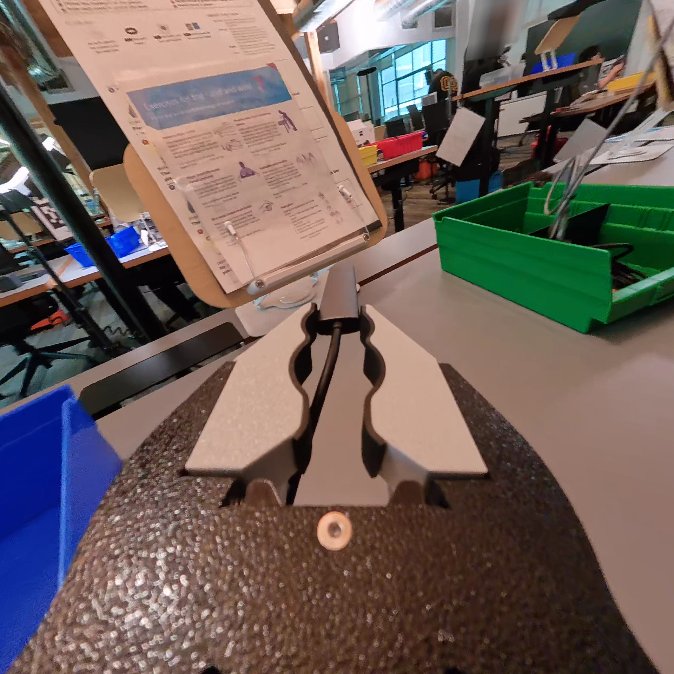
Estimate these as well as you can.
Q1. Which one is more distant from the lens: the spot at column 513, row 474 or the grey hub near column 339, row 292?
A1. The grey hub near column 339, row 292

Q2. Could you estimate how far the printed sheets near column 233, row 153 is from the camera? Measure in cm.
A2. 39.1 cm

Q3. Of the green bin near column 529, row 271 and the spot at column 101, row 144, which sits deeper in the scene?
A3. The spot at column 101, row 144

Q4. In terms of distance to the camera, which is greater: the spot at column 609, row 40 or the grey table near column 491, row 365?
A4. The spot at column 609, row 40

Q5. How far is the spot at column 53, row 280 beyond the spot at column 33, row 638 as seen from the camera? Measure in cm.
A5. 114.9 cm

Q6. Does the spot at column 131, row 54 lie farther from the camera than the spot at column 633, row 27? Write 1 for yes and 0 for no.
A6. 0

